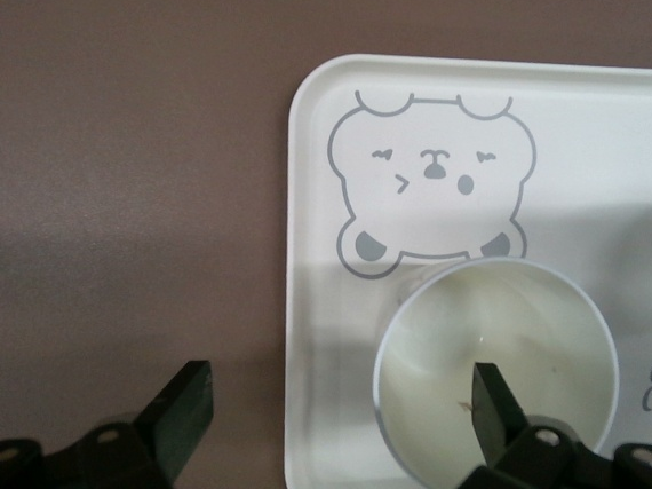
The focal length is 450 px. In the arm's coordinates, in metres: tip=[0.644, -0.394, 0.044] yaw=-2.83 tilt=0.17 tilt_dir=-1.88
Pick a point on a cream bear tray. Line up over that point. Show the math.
Cream bear tray: pixel (578, 171)
Where the gripper would land: (338, 355)
Error right in the picture ≈ 0.122 m
Error up in the picture ≈ 0.087 m
Picture right, in the arm's axes = (cos(yaw), sin(yaw)) = (cos(-2.83), sin(-2.83)) = (-0.952, -0.307)
Picture up, in the arm's axes = (-sin(yaw), cos(yaw)) = (0.307, -0.952)
Move = error right × picture right + error up × picture up = 0.122 × (-0.952, -0.307) + 0.087 × (0.307, -0.952) = (-0.089, -0.120) m
Target = tip + move = (0.644, -0.394) + (-0.089, -0.120) = (0.555, -0.514) m
Length of the move = √((-0.089)² + (-0.120)²) = 0.149 m
Lined up already (within 0.02 m)? 0.149 ≥ 0.02, so no
